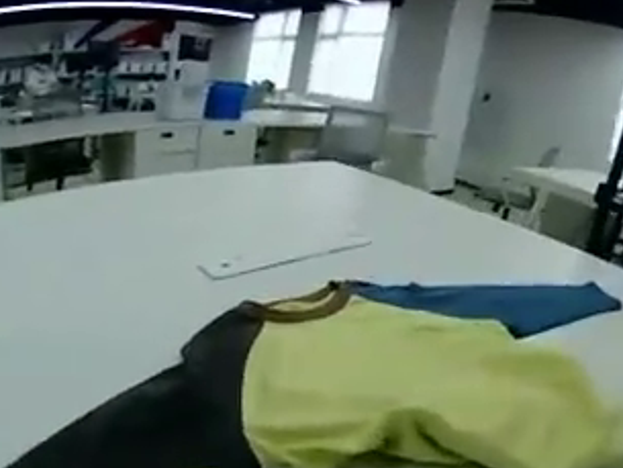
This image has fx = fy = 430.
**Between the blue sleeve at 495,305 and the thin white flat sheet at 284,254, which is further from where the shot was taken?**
Looks like the thin white flat sheet.

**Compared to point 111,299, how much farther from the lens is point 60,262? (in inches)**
3.3 inches farther.

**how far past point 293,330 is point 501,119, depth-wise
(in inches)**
Close to 176.2 inches.

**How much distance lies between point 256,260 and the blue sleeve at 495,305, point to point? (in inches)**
Just about 13.1 inches.

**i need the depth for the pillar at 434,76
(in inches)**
That's 172.8 inches.

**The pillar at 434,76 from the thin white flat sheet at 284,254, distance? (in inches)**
171.4 inches

